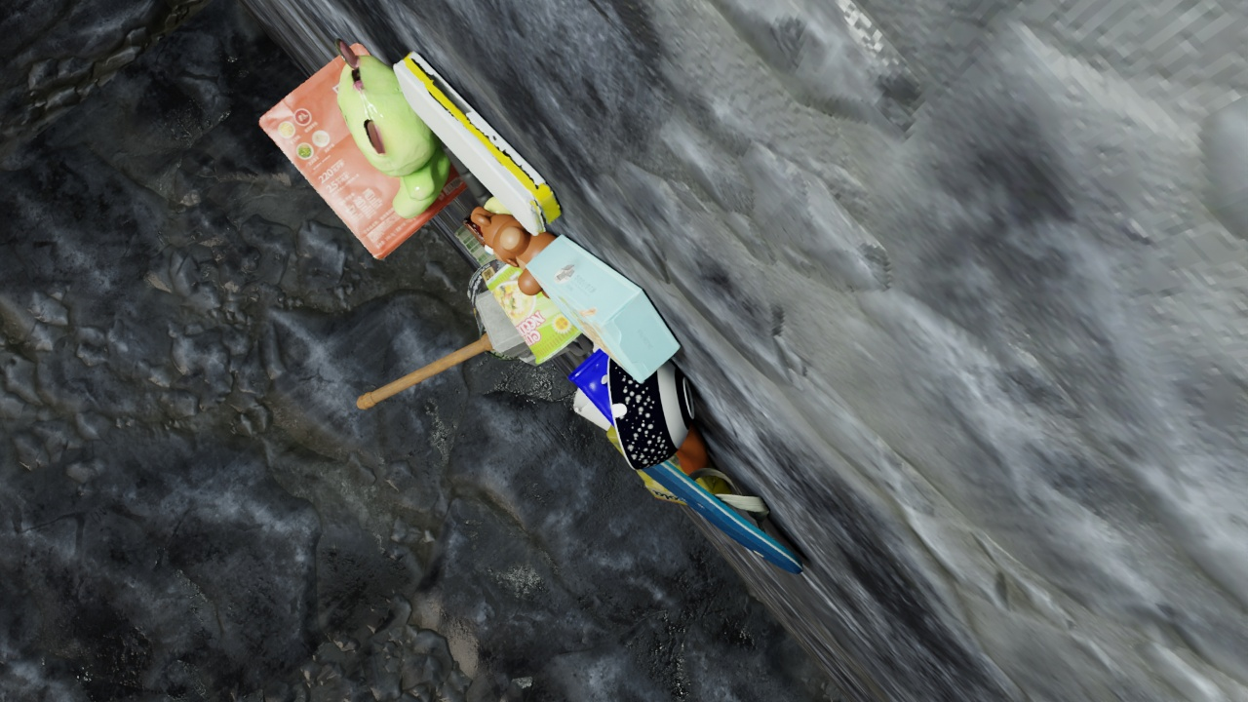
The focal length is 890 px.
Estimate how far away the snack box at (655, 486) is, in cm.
125.2
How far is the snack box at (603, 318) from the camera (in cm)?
81.7
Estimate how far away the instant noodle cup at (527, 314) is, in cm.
100.5
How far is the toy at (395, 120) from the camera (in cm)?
101.9
